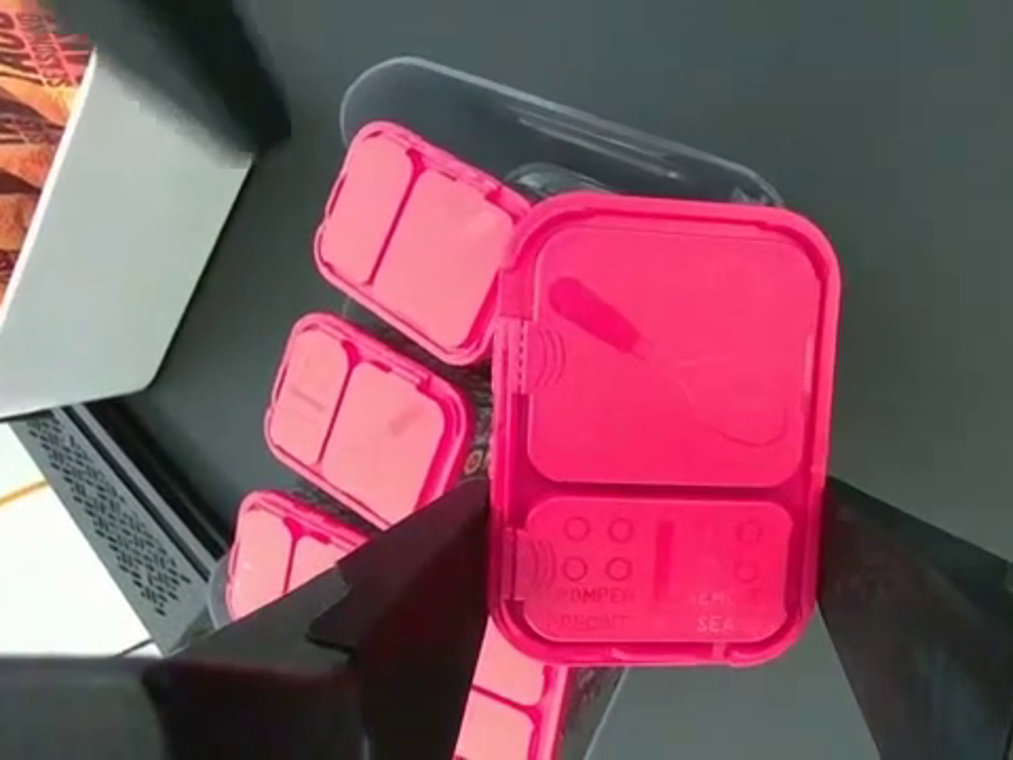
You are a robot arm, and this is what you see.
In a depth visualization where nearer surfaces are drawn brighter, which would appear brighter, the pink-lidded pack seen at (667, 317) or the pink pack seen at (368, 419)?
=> The pink-lidded pack.
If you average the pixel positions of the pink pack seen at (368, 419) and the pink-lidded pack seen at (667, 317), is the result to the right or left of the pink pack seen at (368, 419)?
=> Right.
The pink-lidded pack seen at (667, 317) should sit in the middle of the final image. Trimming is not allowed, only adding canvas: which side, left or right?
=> Right.
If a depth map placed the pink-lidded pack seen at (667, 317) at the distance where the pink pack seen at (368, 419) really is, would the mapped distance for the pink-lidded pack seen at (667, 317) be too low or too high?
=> Too high.
